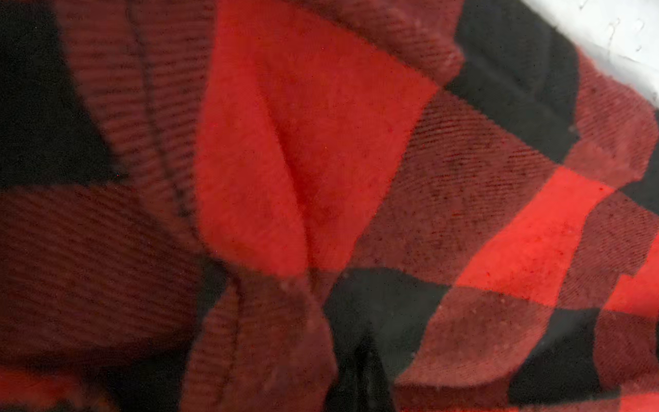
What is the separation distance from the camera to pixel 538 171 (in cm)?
9.5

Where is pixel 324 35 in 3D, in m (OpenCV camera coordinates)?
(-0.001, -0.031, 0.066)

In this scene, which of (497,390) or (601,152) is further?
(497,390)

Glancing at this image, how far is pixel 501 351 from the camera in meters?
0.117

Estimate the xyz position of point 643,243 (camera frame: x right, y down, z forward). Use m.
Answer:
(0.128, 0.014, 0.130)

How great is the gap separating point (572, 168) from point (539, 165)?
0.049ft

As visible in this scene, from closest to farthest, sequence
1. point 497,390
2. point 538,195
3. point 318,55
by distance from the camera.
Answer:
point 318,55 < point 538,195 < point 497,390

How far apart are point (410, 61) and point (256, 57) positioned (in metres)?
0.033

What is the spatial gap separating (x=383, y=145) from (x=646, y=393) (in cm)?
16.4

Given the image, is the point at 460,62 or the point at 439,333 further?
the point at 439,333

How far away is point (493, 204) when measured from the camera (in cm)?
9.4

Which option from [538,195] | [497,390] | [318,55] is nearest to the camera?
[318,55]

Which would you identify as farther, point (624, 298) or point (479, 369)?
point (624, 298)

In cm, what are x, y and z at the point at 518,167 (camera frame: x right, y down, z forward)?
(5.3, -1.0, 9.2)

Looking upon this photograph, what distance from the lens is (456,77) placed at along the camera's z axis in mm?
77

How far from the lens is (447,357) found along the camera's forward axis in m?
0.109

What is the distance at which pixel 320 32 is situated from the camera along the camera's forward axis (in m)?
0.065

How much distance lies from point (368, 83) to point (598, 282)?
0.124 meters

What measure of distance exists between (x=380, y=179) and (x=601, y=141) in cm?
7.5

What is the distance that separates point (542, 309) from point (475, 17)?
9.7 cm

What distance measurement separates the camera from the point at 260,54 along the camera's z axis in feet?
0.211

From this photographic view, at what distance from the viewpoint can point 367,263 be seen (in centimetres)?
9.0

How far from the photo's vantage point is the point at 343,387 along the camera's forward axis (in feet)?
0.267
